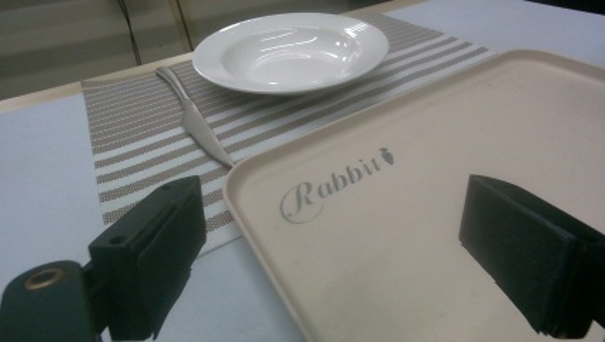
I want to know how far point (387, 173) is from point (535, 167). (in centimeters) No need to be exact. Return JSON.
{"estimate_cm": 11}
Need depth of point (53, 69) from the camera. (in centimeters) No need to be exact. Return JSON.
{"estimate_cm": 109}
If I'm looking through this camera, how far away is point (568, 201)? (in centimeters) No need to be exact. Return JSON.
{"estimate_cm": 20}
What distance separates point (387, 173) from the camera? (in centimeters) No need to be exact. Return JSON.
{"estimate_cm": 23}
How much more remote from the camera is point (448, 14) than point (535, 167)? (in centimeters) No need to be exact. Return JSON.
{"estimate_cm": 26}
